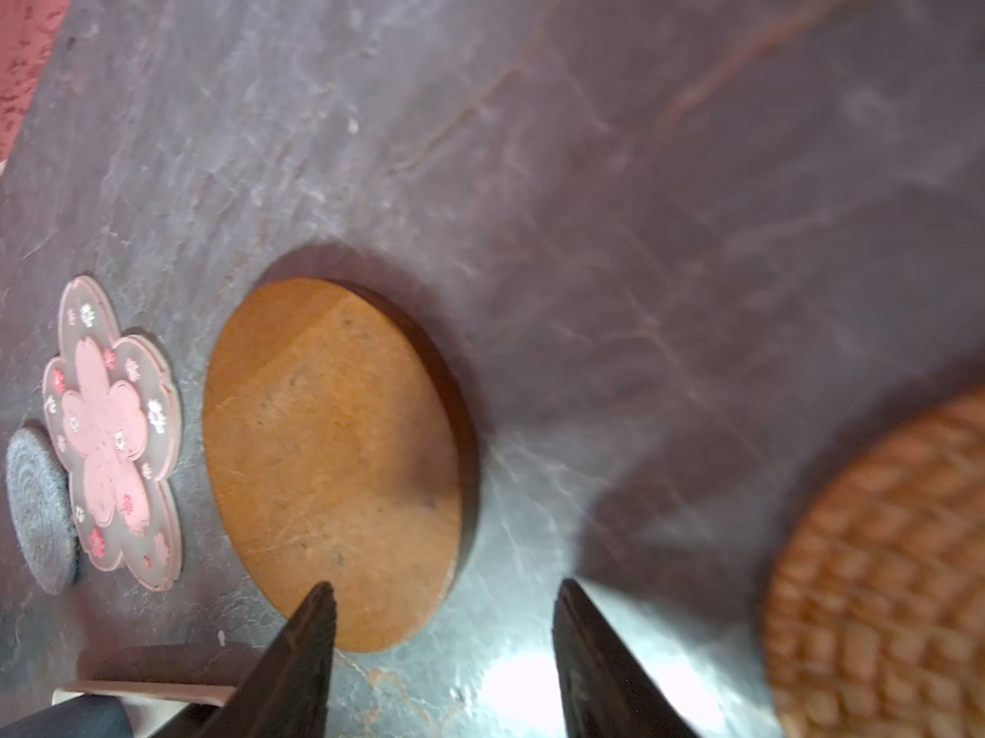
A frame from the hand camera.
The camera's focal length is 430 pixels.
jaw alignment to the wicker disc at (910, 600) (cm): 8 right and 3 up
